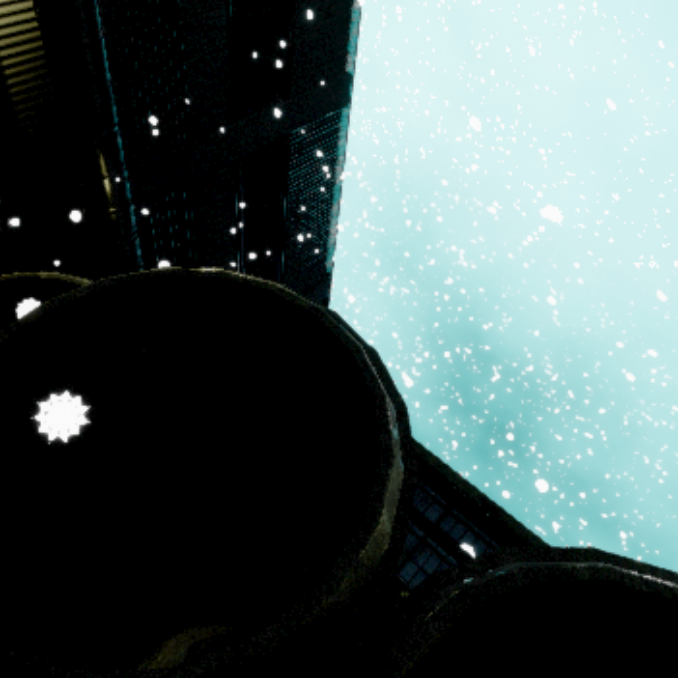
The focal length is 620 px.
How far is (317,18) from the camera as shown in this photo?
14.8 metres

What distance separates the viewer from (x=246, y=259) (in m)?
18.7

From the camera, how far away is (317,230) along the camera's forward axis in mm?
20651

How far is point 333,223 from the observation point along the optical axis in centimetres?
2094

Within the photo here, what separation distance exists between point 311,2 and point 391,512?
1487cm

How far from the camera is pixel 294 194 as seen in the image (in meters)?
18.4

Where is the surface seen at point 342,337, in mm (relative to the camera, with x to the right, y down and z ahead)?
(15, -21, 2930)

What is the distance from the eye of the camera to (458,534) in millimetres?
10277

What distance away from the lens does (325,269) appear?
22.6m

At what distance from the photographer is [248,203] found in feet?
56.4

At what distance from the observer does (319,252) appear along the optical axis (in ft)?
70.8

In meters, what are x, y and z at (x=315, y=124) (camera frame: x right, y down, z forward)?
(-0.68, -6.22, 17.22)

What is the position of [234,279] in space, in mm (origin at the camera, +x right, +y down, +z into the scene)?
(-534, -315, 3118)
